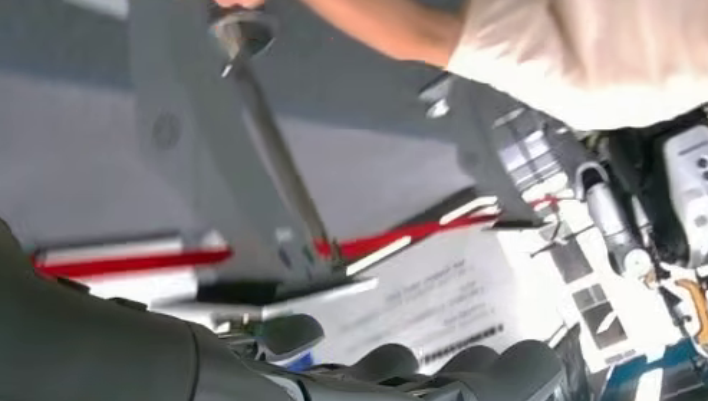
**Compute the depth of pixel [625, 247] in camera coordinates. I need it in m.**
The depth is 1.86 m.

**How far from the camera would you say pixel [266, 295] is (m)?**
Somewhere near 1.44 m.

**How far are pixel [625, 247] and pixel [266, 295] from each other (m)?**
Straight line: 1.12 m.

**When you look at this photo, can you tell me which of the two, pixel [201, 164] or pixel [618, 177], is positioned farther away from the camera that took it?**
Pixel [618, 177] is more distant.

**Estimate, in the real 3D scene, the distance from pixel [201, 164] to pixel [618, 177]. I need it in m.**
About 1.29 m.

